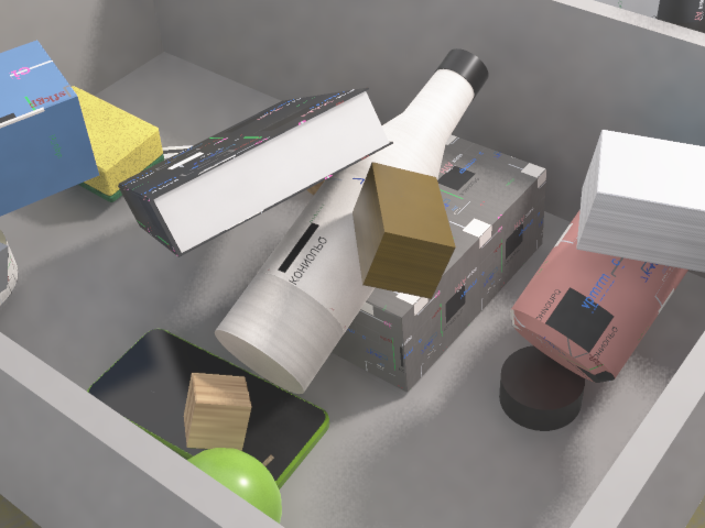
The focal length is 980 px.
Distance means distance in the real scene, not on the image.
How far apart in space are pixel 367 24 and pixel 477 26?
0.10m

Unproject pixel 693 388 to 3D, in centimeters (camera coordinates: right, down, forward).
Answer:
(13.3, 4.9, 38.3)

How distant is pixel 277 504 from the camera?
0.51m

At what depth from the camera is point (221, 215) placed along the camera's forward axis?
0.50 metres

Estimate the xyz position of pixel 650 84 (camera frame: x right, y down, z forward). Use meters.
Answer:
(0.180, -0.109, 0.594)

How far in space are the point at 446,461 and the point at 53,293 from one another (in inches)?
11.86

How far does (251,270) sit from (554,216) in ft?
0.72

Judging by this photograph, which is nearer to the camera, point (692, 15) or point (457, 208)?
point (457, 208)

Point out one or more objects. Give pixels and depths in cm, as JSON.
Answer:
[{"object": "phone", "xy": [163, 391], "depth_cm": 60.3}, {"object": "book", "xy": [252, 167], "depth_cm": 50.1}, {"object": "block", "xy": [402, 231], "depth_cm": 48.4}]

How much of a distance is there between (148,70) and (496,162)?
37.5cm

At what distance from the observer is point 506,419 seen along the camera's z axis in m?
0.58

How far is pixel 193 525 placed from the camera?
0.37 m

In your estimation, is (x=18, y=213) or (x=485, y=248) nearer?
(x=485, y=248)

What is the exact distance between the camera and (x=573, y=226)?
55.4 centimetres

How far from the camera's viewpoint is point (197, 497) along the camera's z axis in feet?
1.18

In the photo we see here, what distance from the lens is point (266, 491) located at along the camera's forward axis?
1.640 feet

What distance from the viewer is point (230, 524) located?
1.155 ft
